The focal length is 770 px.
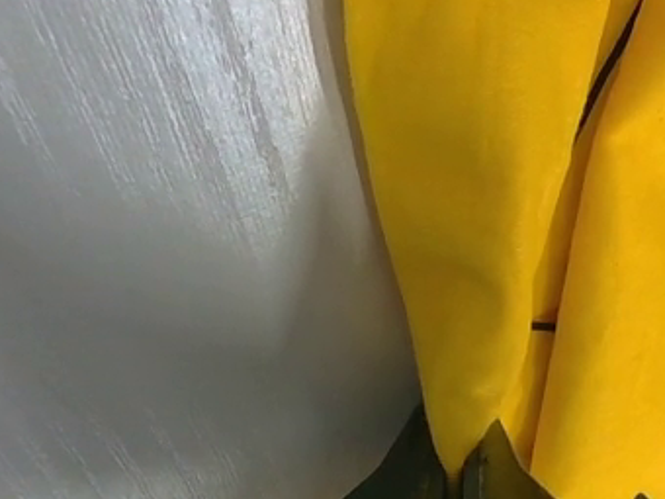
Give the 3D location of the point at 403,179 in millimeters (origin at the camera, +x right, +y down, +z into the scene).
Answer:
(11, -10, 111)

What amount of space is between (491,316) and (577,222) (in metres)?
0.03

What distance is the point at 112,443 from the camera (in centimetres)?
10.5

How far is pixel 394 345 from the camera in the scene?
0.13m

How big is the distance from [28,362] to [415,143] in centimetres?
5.7

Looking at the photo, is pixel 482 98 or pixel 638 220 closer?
pixel 482 98

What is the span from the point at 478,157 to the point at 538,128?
11 millimetres

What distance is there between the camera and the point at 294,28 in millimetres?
93

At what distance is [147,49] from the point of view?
86 millimetres

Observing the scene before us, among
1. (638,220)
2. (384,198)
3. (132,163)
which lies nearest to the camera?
(132,163)

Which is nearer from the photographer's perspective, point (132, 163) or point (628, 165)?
point (132, 163)

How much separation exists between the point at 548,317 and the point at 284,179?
0.07m

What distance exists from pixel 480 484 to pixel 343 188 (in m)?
0.04

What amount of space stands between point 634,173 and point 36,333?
100 millimetres

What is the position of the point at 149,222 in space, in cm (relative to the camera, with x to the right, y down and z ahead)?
(-2.1, -0.3, 9.5)

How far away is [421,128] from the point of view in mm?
109

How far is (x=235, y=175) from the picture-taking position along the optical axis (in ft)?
0.32

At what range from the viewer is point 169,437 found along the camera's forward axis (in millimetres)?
110

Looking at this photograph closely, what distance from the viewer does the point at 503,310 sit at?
11.8 centimetres

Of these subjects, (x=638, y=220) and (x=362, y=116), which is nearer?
(x=362, y=116)

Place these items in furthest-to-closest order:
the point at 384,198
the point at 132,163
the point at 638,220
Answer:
the point at 638,220 > the point at 384,198 > the point at 132,163

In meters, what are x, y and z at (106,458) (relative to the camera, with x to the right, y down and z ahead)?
(-0.030, 0.028, 0.106)

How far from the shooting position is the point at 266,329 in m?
0.11
